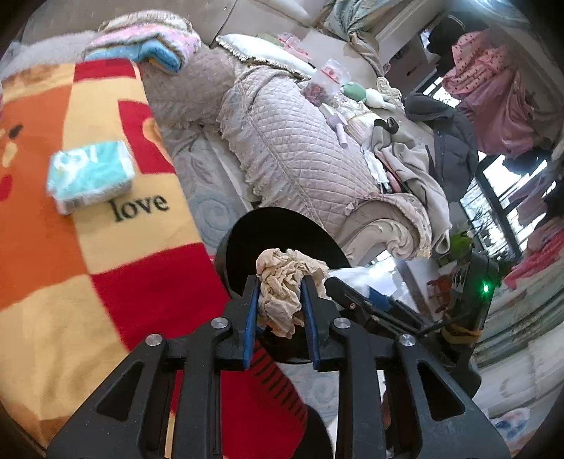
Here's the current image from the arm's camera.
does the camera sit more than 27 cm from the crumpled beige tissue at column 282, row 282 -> no
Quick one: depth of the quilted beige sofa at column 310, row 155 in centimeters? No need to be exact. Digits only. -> 72
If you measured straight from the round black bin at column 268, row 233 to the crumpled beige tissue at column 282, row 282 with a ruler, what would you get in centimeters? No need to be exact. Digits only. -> 20
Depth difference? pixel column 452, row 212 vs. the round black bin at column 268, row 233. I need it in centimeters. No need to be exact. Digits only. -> 186
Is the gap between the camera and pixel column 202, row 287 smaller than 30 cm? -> yes
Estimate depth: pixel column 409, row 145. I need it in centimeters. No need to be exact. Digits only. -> 93
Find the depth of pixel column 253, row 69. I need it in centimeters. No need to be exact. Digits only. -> 91
